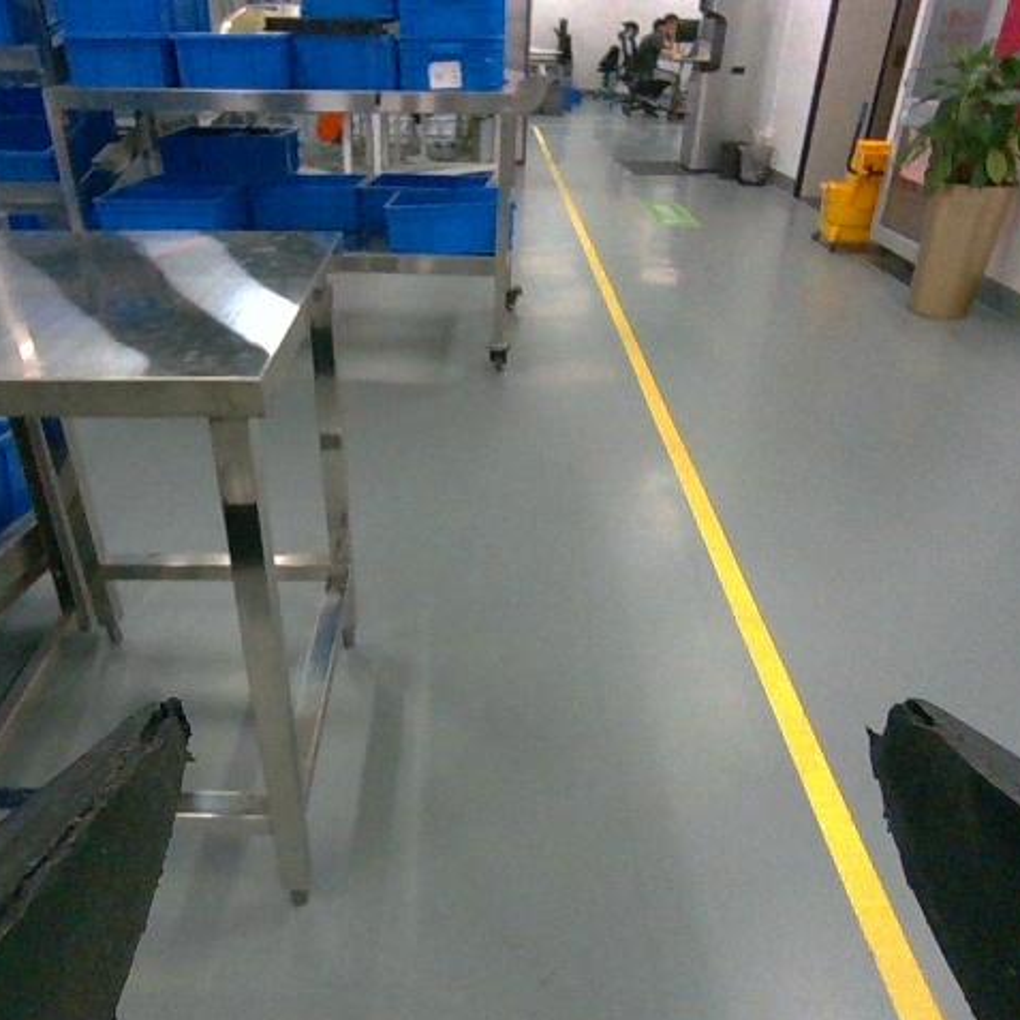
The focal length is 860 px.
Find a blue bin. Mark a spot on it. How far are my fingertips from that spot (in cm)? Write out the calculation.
Where the fingertips would meet: at (523, 725), depth ≈ 10.1 cm
Blue bin: at (270, 65), depth ≈ 266.2 cm
Ahead = object depth - fingertip depth = 266.2 - 10.1 = 256.1 cm
Right of the fingertips ≈ -55.9 cm
Down from the fingertips ≈ -147.4 cm
Distance = √(ahead² + right² + down²) = √(256.1² + (-55.9)² + (-147.4)²) = 300.7 cm
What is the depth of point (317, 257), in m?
1.16
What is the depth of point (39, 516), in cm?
154.2
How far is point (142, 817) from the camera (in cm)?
8.7
